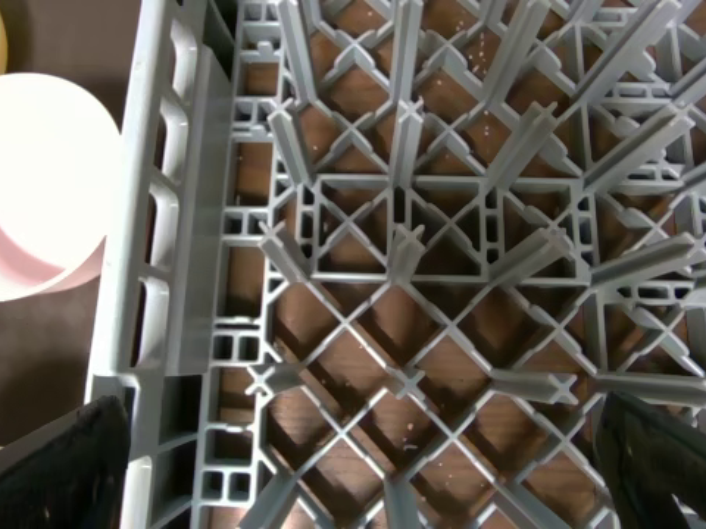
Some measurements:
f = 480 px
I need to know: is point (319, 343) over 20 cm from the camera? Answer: Yep.
